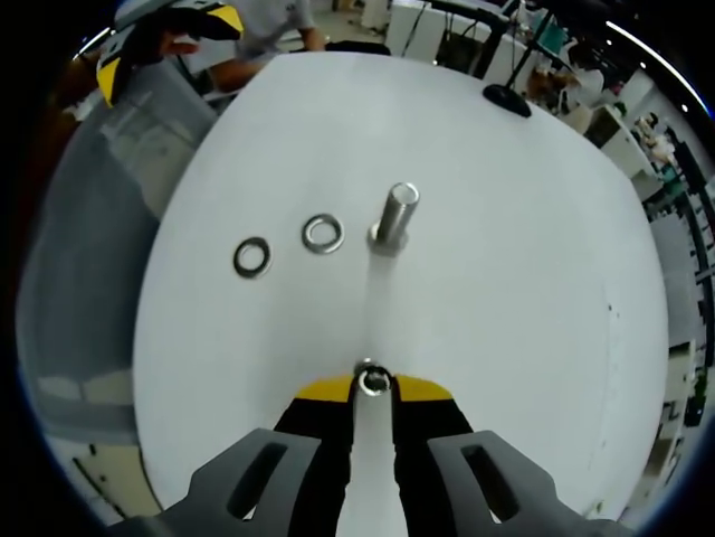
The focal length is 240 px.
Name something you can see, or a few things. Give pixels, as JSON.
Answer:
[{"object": "small silver ring", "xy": [374, 382]}]

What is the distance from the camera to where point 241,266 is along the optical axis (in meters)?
0.175

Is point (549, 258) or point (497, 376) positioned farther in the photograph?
point (549, 258)

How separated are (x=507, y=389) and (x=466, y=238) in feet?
0.469

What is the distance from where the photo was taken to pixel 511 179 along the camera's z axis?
0.236m

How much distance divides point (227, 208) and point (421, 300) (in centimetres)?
19.4

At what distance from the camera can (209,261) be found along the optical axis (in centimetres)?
17.5

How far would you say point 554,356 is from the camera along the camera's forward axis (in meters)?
0.174

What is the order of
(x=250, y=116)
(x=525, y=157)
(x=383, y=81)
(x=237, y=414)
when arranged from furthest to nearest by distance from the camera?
(x=383, y=81)
(x=525, y=157)
(x=250, y=116)
(x=237, y=414)

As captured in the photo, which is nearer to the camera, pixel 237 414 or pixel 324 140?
pixel 237 414

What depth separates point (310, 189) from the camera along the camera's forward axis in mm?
203

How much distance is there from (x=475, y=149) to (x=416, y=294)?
0.676 ft

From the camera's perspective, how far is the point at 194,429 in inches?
5.06

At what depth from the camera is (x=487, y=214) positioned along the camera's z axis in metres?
0.213

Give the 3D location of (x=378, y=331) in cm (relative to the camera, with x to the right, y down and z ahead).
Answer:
(0.9, 4.3, 17.0)

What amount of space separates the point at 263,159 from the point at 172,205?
117 mm

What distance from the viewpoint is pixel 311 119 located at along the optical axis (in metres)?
0.235

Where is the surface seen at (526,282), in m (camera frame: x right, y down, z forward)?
(0.158, 0.010, 0.195)
